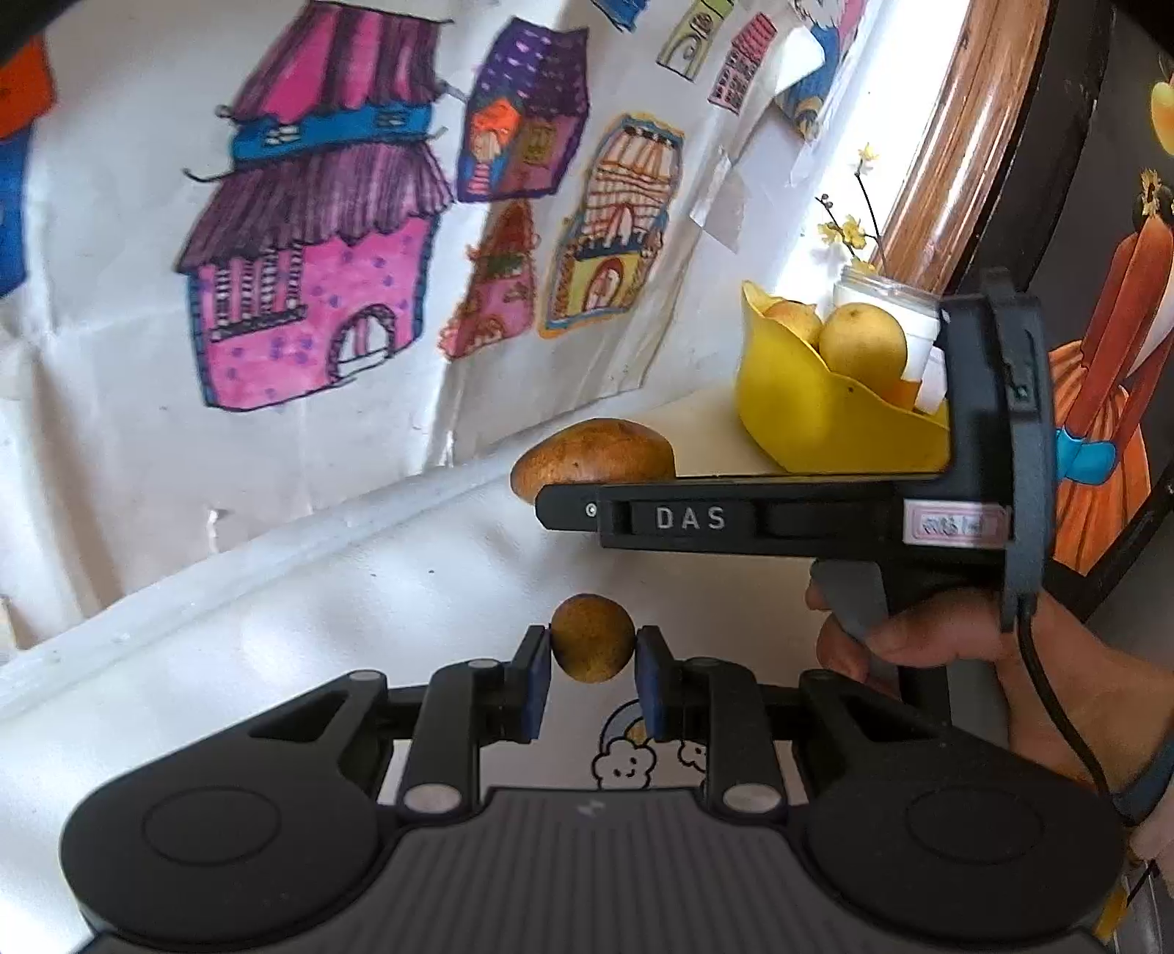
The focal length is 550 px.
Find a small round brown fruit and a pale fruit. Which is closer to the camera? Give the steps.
Small round brown fruit: at (593, 630), depth ≈ 13.5 cm
Pale fruit: at (862, 343), depth ≈ 26.8 cm
Comparison: 13.5 < 26.8
Answer: small round brown fruit
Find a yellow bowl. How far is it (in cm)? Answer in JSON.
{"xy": [813, 419], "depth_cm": 32.0}
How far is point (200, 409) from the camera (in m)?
0.112
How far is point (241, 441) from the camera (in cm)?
12.7
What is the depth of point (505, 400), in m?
0.221
